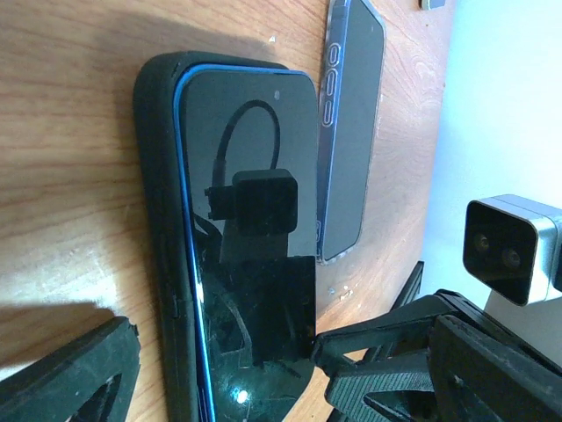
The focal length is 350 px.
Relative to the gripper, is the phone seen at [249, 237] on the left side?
Yep
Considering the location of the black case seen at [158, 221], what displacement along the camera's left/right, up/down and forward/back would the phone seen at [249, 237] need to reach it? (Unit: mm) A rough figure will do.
23 to the left, 6 up, 22 back
